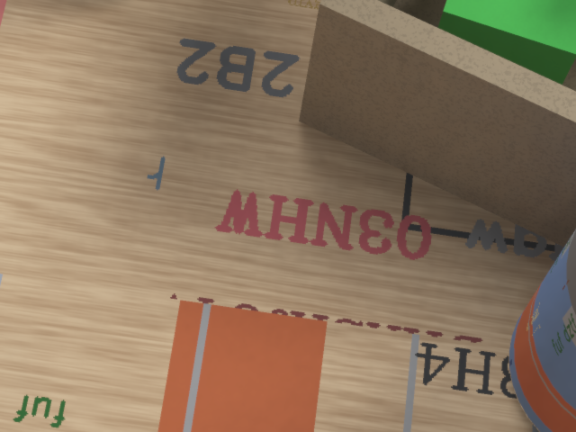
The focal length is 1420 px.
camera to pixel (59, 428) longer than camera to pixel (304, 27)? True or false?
False.
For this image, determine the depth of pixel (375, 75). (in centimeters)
Approx. 45.1 centimeters.
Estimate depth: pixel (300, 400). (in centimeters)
Approx. 45.7 centimeters.
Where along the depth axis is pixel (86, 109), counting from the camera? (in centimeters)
Approx. 49.5 centimeters.
